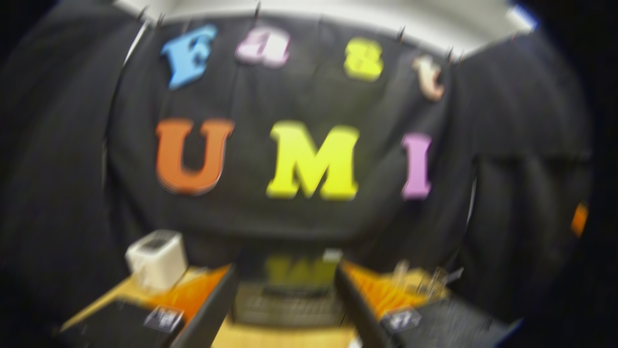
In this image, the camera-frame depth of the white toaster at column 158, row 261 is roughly 42.5 cm.
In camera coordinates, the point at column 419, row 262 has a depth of 90.5 cm.
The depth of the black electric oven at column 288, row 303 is 37.9 cm.
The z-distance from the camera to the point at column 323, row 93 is 82.2 cm.
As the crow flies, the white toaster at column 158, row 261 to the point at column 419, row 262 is 115.9 cm.
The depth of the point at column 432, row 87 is 91.2 cm.
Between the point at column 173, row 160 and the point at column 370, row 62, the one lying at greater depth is the point at column 370, row 62.
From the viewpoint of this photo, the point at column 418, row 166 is 88.0 cm away.
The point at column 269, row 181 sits 78.0 cm from the camera.
